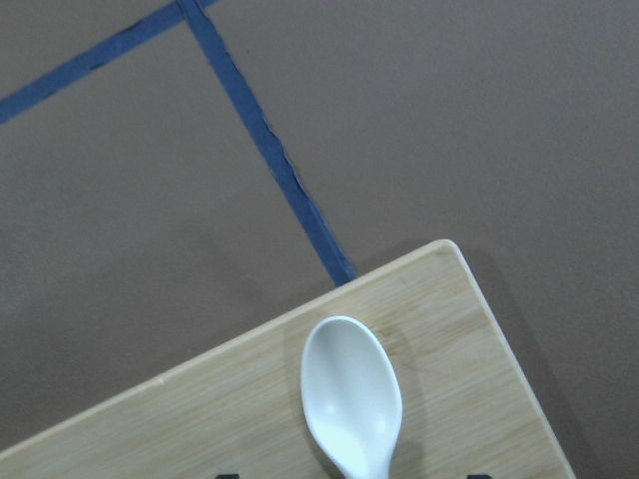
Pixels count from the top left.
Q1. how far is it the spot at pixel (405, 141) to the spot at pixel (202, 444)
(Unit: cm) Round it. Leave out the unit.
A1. 14

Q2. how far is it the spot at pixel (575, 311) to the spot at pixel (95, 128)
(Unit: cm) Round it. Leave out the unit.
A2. 21

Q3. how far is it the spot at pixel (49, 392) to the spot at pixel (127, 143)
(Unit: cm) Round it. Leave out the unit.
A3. 11

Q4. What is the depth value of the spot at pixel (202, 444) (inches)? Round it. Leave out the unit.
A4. 7

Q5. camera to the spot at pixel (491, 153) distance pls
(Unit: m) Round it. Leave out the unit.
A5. 0.19

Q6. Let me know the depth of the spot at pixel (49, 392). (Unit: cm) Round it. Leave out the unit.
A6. 19

